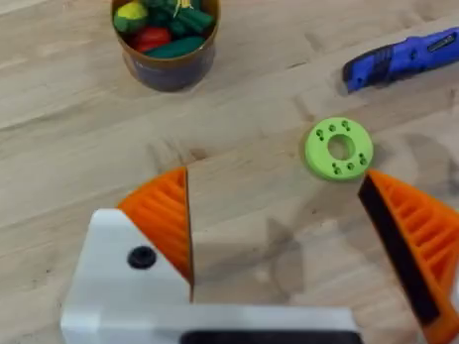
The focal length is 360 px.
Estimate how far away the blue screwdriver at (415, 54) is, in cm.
51.2
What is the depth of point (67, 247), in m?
0.479
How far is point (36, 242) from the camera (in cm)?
48.0
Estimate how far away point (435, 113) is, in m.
0.533
